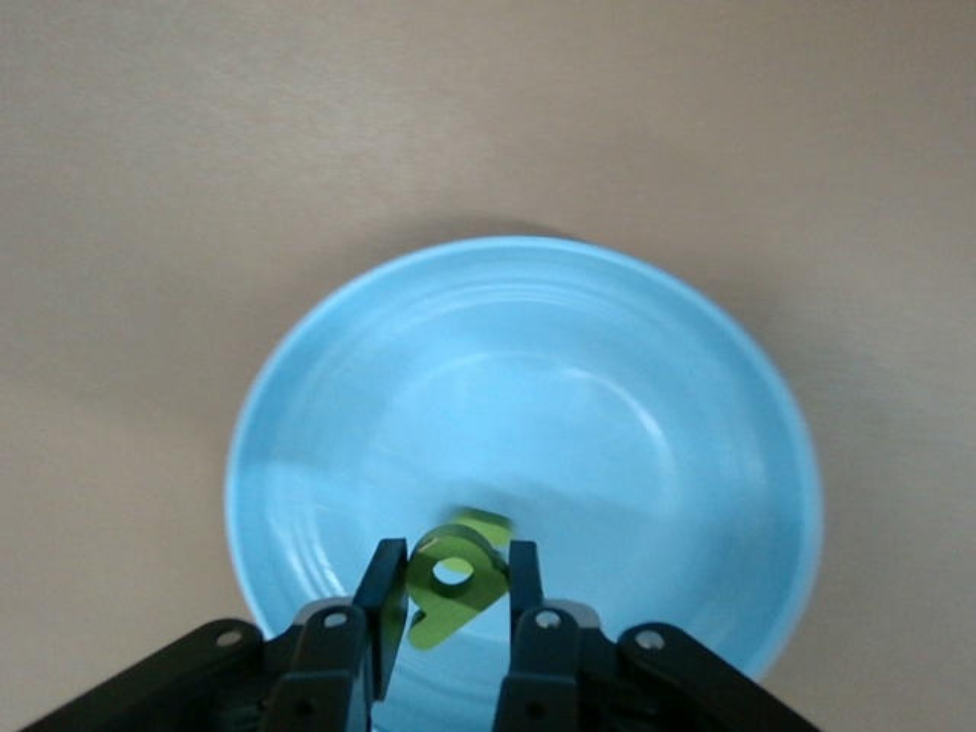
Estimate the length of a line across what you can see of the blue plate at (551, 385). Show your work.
Actual size ≈ 18.6 cm
Edge pixels: (238, 421), (815, 470)
Size in pixels = sqrt((815 - 238)^2 + (470 - 421)^2) = 579 px
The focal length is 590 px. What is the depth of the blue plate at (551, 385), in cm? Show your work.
Depth = focal length * actual size / size in pixels = 590 * 18.6 / 579 = 19.0 cm
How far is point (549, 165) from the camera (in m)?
0.193
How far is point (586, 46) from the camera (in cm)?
18.5
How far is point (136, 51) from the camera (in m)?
0.191
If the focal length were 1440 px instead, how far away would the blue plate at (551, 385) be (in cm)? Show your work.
Depth = focal length * actual size / size in pixels = 1440 * 18.6 / 579 = 46.3 cm
